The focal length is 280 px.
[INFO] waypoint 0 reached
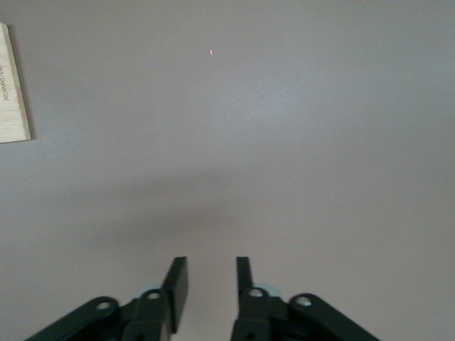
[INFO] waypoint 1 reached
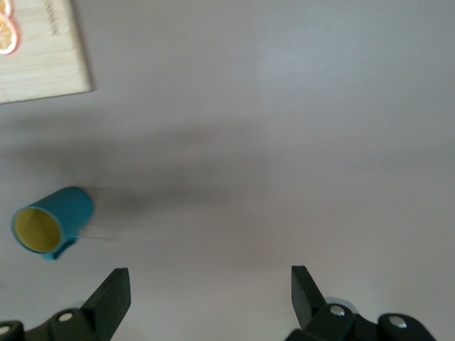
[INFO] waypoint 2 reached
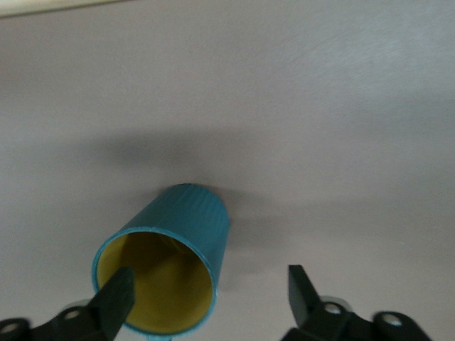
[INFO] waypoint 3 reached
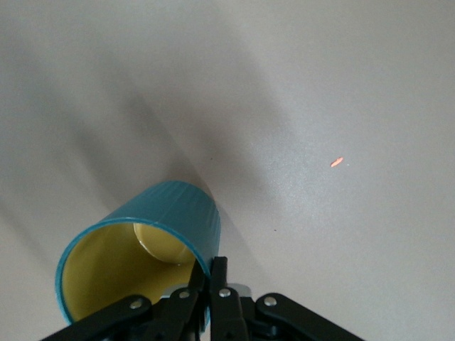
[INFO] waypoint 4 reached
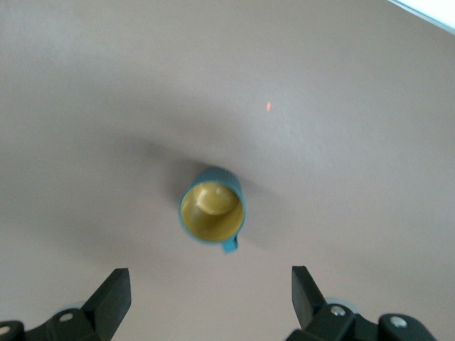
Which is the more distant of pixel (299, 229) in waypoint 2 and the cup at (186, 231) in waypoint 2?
Pixel (299, 229) in waypoint 2
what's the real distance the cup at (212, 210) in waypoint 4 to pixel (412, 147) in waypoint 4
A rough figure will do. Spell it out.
Thirty-one centimetres
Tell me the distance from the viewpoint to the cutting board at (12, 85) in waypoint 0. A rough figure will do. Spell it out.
Fifty-six centimetres
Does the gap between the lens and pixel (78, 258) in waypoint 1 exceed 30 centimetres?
Yes
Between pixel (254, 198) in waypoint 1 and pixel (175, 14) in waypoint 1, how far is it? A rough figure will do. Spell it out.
Thirty-one centimetres
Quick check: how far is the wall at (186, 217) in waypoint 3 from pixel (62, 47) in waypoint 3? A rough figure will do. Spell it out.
Seventeen centimetres
